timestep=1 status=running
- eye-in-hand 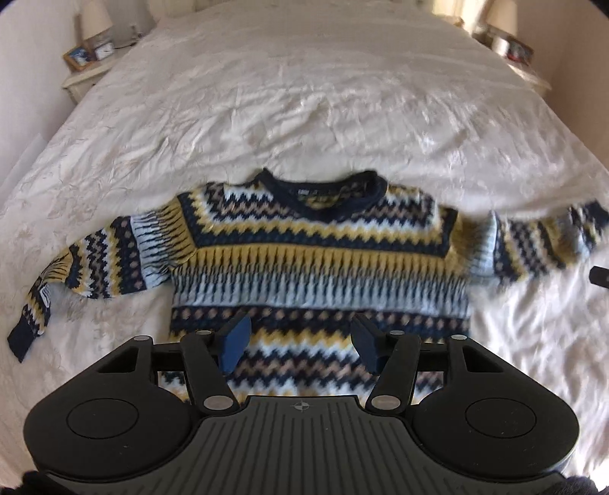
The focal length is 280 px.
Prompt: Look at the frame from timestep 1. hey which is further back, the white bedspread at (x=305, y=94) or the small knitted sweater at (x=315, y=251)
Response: The white bedspread.

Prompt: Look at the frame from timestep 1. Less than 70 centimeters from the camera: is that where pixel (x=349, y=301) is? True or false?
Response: True.

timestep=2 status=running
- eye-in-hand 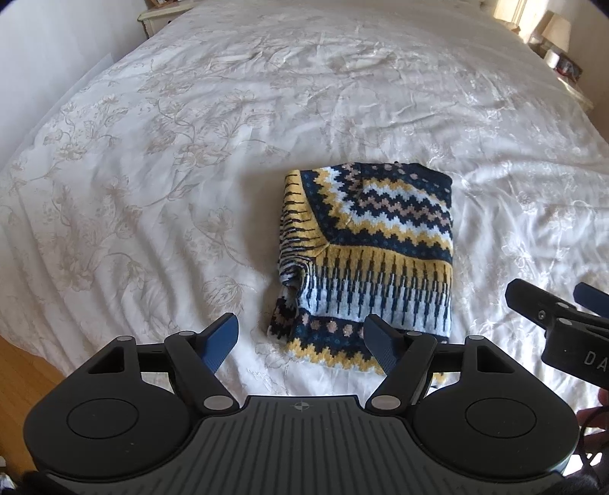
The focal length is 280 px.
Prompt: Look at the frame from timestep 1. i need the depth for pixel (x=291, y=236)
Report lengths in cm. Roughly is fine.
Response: 38 centimeters.

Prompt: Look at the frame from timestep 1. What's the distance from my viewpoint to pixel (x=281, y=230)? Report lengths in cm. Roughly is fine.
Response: 38 centimeters.

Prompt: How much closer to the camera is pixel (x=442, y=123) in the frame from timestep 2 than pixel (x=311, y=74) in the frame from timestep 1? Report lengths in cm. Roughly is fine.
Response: 18 centimeters.

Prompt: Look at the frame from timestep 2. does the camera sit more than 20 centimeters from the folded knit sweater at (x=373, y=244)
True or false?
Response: True.

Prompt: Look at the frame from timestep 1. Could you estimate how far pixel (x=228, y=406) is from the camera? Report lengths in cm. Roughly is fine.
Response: 6 centimeters.

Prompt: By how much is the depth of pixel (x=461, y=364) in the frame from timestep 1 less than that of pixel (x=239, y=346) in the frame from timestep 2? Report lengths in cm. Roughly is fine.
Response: 22 centimeters.

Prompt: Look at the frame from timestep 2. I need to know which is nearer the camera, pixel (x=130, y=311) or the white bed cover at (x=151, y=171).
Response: Pixel (x=130, y=311).

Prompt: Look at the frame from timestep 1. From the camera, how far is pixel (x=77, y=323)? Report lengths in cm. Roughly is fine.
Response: 31 centimeters.

